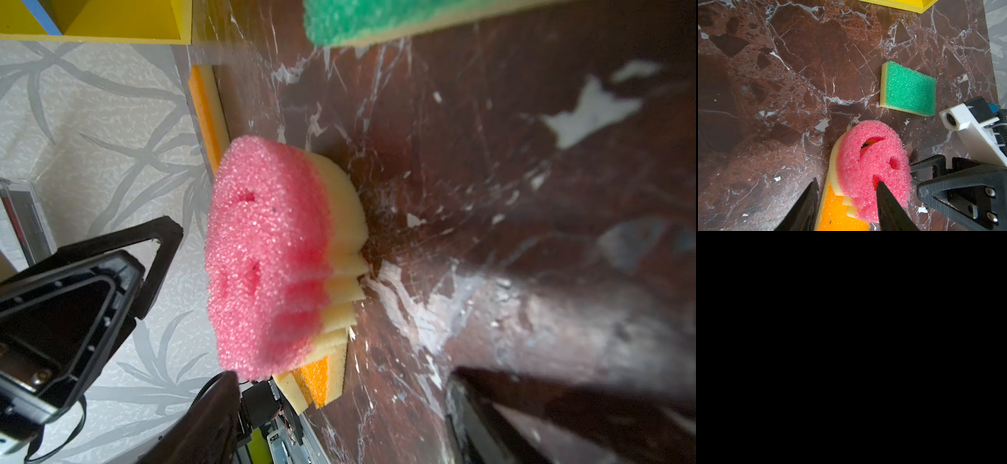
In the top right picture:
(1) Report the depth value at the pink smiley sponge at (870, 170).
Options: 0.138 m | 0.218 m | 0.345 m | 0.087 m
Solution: 0.138 m
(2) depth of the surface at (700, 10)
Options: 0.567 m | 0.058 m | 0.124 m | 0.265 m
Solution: 0.124 m
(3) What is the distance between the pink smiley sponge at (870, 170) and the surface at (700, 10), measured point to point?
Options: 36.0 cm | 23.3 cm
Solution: 23.3 cm
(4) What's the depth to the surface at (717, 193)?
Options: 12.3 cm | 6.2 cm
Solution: 12.3 cm
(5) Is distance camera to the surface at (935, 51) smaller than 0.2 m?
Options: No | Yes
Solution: No
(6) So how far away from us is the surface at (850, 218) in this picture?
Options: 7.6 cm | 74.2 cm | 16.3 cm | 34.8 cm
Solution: 16.3 cm
